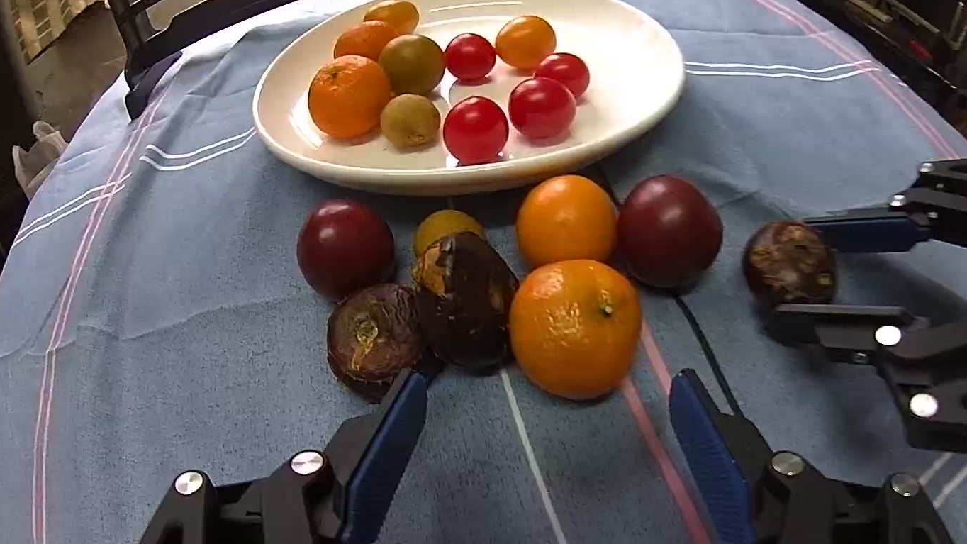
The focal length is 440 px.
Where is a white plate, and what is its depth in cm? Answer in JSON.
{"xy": [629, 52], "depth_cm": 25.9}
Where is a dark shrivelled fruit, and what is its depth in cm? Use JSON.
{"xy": [787, 259], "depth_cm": 14.6}
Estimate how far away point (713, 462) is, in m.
0.08
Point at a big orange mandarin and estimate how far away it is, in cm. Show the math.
Location: (574, 314)
Opposite edges: (556, 395), (590, 259)
Apparent size = √((590 - 556)² + (395 - 259)²) = 140 px
Physical size ≈ 4.1 cm
Depth = focal length × physical size / apparent size = 440 × 4.1 / 140 = 12.9 cm
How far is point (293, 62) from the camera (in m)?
0.23
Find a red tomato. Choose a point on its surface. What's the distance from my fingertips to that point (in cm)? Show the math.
Where the fingertips would meet: at (546, 380), depth ≈ 13.1 cm
Red tomato: at (476, 128), depth ≈ 18.0 cm
Ahead = object depth - fingertip depth = 18.0 - 13.1 = 4.9 cm
Right of the fingertips ≈ -3.0 cm
Down from the fingertips ≈ -9.5 cm
Distance = √(ahead² + right² + down²) = √(4.9² + (-3.0)² + (-9.5)²) = 11.1 cm
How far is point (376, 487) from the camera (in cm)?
7.7
